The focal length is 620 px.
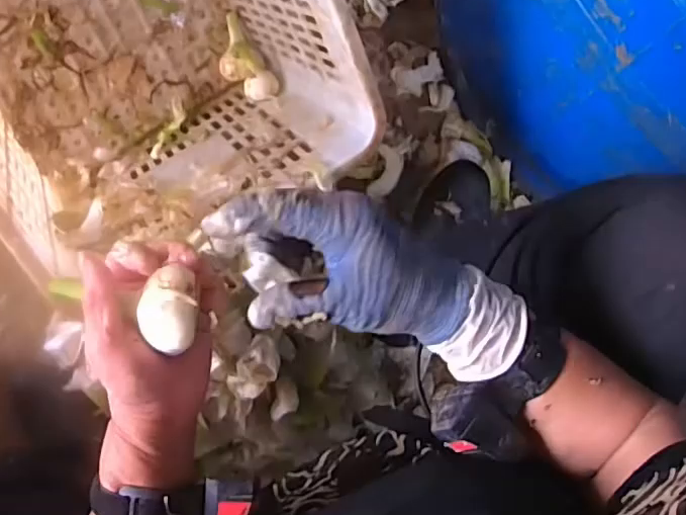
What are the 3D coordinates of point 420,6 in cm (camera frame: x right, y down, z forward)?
(12.5, -34.1, 82.0)

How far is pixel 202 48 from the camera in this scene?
0.706 meters

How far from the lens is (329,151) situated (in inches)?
23.12

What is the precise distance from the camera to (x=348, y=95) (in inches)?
22.77

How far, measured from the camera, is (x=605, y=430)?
1.202 ft

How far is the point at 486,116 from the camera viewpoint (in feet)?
2.542

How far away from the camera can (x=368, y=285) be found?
1.063 ft

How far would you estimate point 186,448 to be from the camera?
35.8 cm

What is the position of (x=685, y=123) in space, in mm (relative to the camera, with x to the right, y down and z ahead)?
(324, -104, 494)

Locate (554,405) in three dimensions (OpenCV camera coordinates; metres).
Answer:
(0.138, 0.092, 0.366)

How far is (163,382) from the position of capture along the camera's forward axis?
34.3cm

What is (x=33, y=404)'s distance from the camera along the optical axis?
0.689 meters

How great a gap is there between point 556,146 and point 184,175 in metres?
0.420
